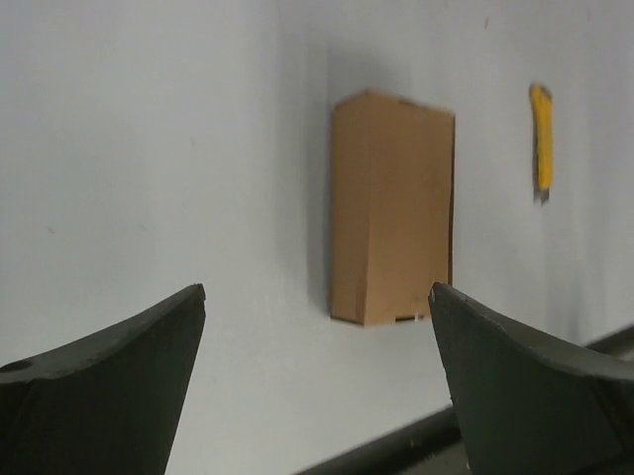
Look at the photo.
The distance from the camera to the spot at x=111, y=280 comes out to 25.4 centimetres.
Between the spot at x=502, y=270 and the spot at x=113, y=186, the one lying at greater depth is the spot at x=502, y=270.
Between the spot at x=71, y=361 and the spot at x=111, y=280, the distance is 19.8 centimetres.
